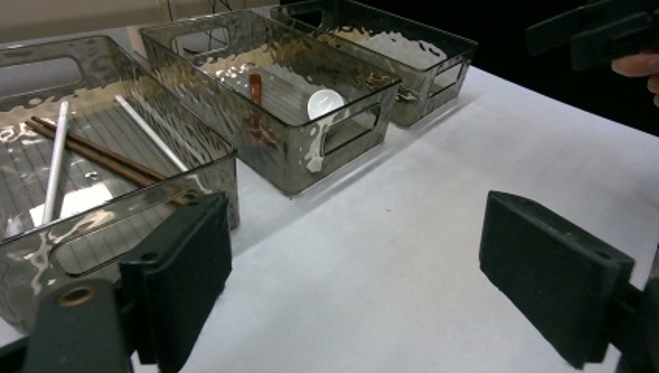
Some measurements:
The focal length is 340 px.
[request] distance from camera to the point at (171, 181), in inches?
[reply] Somewhere near 8.0 inches.
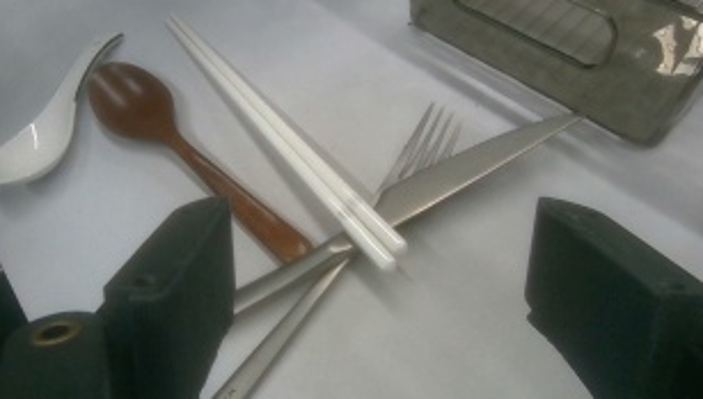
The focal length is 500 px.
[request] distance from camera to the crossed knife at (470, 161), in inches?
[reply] Somewhere near 8.8 inches.
